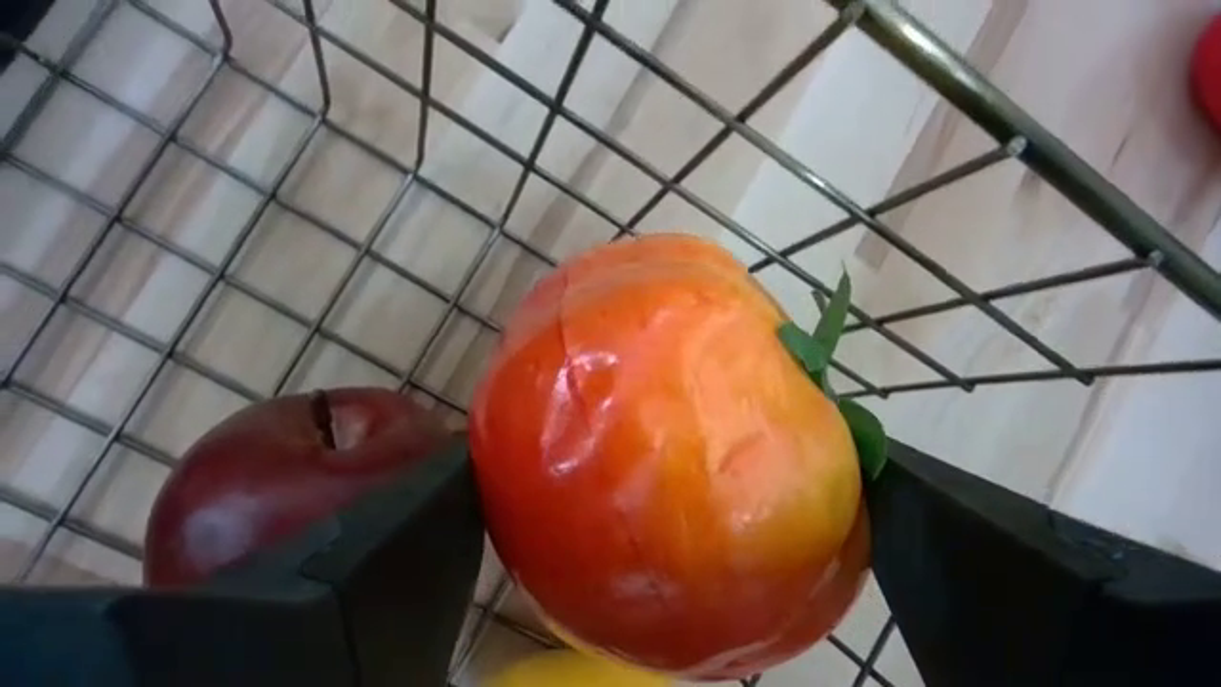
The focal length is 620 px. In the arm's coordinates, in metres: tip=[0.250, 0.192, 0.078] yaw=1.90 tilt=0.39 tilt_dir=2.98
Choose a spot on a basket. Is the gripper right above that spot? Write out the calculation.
Basket: pixel (993, 104)
Going straight down, the gripper lands at: (673, 457)
Offset right in the picture ≈ 0.032 m
Offset up in the picture ≈ 0.050 m
Picture right, in the arm's axes = (cos(yaw), sin(yaw)) = (cos(1.90), sin(1.90)) = (-0.323, 0.946)
Picture up, in the arm's axes = (-sin(yaw), cos(yaw)) = (-0.946, -0.323)
Move = offset right · picture right + offset up · picture up = 0.032 · (-0.323, 0.946) + 0.050 · (-0.946, -0.323) = (-0.058, 0.014) m
New position = tip + move = (0.250, 0.192) + (-0.058, 0.014) = (0.192, 0.206) m
Distance to move = √((-0.058)² + 0.014²) = 0.060 m
Lined up (within 0.02 m)? 0.060 ≥ 0.02, so no
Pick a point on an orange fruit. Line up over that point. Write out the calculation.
Orange fruit: pixel (659, 449)
Going straight down, the gripper lands at: (673, 457)
Offset right in the picture ≈ -0.009 m
Offset up in the picture ≈ 0.006 m
Picture right, in the arm's axes = (cos(yaw), sin(yaw)) = (cos(1.90), sin(1.90)) = (-0.323, 0.946)
Picture up, in the arm's axes = (-sin(yaw), cos(yaw)) = (-0.946, -0.323)
Move = offset right · picture right + offset up · picture up = -0.009 · (-0.323, 0.946) + 0.006 · (-0.946, -0.323) = (-0.003, -0.010) m
New position = tip + move = (0.250, 0.192) + (-0.003, -0.010) = (0.247, 0.182) m
Distance to move = √((-0.003)² + (-0.010)²) = 0.010 m
Already lined up (within 0.02 m)? 0.010 < 0.02, so yes
